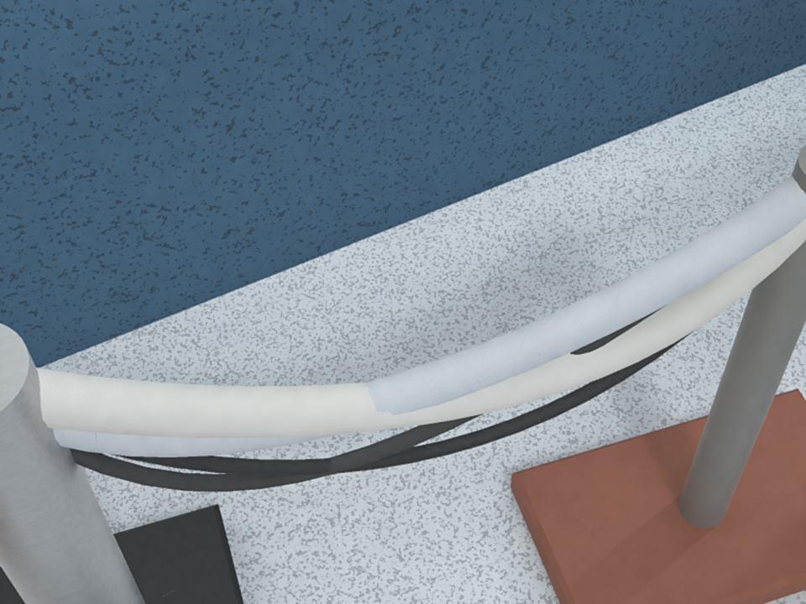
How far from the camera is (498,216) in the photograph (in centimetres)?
55.4

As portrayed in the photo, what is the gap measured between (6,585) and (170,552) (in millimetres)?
59

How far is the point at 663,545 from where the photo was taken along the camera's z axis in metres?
0.434

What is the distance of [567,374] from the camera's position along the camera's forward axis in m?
0.327

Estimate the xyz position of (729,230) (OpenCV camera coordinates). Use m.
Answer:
(0.084, -0.019, 0.307)

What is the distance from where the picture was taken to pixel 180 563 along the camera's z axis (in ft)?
1.422

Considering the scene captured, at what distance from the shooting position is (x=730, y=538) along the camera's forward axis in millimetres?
436

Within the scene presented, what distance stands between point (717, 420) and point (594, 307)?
0.320 ft

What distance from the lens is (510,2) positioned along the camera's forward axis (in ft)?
2.352

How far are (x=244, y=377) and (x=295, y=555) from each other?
8.6 centimetres

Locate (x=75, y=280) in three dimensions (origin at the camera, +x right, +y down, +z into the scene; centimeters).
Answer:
(-19.7, -1.3, 71.4)

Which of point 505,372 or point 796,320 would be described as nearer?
point 505,372

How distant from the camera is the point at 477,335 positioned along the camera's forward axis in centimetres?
51.2

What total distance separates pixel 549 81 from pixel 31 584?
562 mm

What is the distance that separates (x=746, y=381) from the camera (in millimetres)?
364

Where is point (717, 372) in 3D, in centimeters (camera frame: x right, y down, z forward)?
(13.2, 2.9, 49.8)

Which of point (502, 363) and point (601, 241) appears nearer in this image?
point (502, 363)

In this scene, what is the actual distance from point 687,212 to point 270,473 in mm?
298

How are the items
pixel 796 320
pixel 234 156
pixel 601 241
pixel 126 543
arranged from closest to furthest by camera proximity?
pixel 796 320 → pixel 126 543 → pixel 601 241 → pixel 234 156

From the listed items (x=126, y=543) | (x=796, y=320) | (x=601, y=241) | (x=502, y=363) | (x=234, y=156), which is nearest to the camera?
(x=502, y=363)

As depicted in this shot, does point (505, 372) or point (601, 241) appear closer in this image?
point (505, 372)

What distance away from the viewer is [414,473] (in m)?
0.472

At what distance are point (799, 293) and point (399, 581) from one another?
19.3 centimetres
